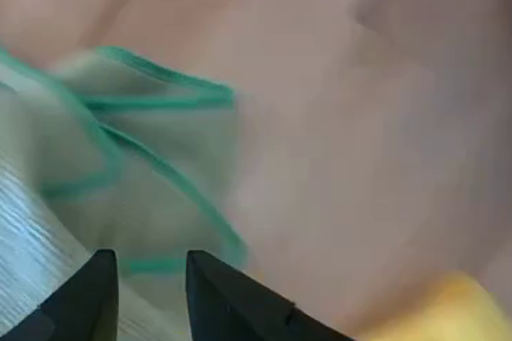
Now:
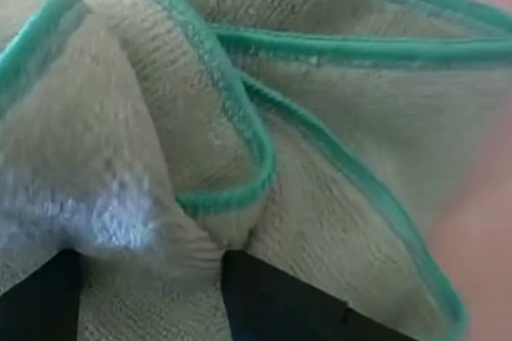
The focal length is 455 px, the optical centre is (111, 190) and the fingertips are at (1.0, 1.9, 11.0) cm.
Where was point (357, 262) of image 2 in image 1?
[179, 217]
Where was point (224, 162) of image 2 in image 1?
[91, 165]
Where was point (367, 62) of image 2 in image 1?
[156, 109]
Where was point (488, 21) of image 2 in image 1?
[209, 87]
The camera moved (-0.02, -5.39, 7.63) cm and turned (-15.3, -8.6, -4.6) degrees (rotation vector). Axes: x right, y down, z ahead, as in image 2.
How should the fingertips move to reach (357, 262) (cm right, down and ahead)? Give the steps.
Match in image 1: (179, 217)
Lens distortion: small
Without the rotation = (179, 217) rotated by (15.3, 8.6, 4.6) degrees = (256, 101)
Parallax in y = 101 − 262 = -161 px
Pixels from centre = 101 − 190 = -89 px
Depth = (focal length × move down − pixels from centre × move ahead) ÷ parallax = (455 × (-5.39) − (-89) × 7.63) ÷ (-161) = (-2452.45 − (-679.07)) ÷ (-161) = -1773.38 ÷ (-161) = 11.0 cm
Right of the camera = (x − centre x) × depth ÷ focal length = (357 − 111) × 11.0 ÷ 455 = 5.9 cm
Down from the camera = (y − centre y) × depth ÷ focal length = (262 − 190) × 11.0 ÷ 455 = 1.7 cm
From the fingertips = (right, down, depth) − fingertips = (5.9, 1.7, 11.0) − (1.0, 1.9, 11.0) = (4.9, -0.2, 0.0) cm
Between the fingers? maybe
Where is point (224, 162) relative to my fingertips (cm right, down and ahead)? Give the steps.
Match in image 1: (91, 165)
Lens distortion: small
Without the rotation = (91, 165) rotated by (15.3, 8.6, 4.6) degrees = (168, 39)
Parallax in y = 39 − 162 = -123 px
Pixels from centre = 39 − 190 = -151 px
Depth = (focal length × move down − pixels from centre × move ahead) ÷ parallax = (455 × (-5.39) − (-151) × 7.63) ÷ (-123) = (-2452.45 − (-1152.13)) ÷ (-123) = -1300.32 ÷ (-123) = 10.6 cm
Right of the camera = (x − centre x) × depth ÷ focal length = (224 − 111) × 10.6 ÷ 455 = 2.6 cm
Down from the camera = (y − centre y) × depth ÷ focal length = (162 − 190) × 10.6 ÷ 455 = -0.7 cm
From the fingertips = (right, down, depth) − fingertips = (2.6, -0.7, 10.6) − (1.0, 1.9, 11.0) = (1.6, -2.6, -0.4) cm
Between the fingers? no
